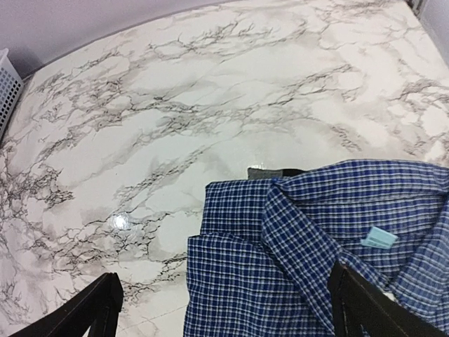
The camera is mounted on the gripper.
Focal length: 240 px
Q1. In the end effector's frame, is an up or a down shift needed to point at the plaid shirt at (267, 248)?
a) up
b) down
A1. b

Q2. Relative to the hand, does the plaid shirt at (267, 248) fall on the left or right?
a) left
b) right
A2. b

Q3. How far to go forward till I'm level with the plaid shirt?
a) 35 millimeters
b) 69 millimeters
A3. b

